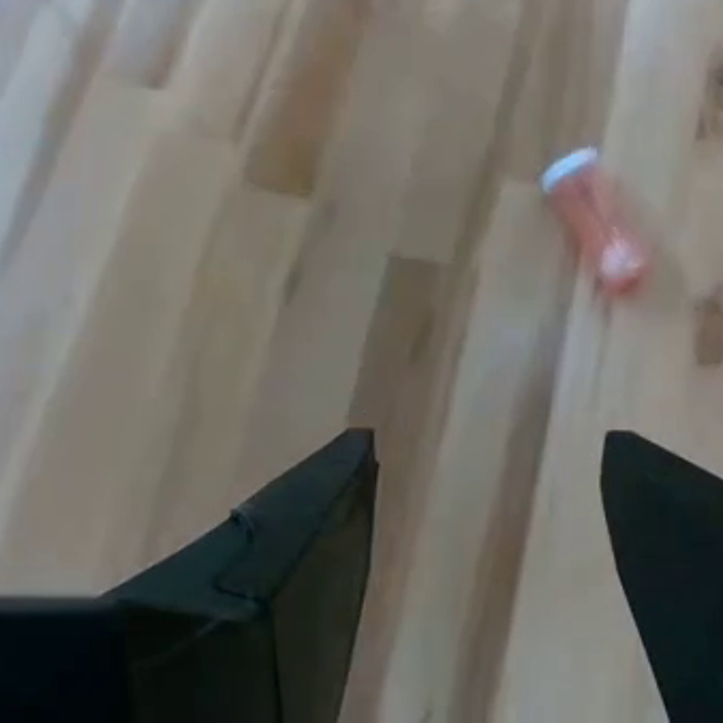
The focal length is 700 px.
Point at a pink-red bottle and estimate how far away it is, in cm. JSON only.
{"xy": [578, 187], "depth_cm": 32.5}
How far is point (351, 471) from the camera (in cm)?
8.7
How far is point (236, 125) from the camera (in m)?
0.345
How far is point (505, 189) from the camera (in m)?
0.330
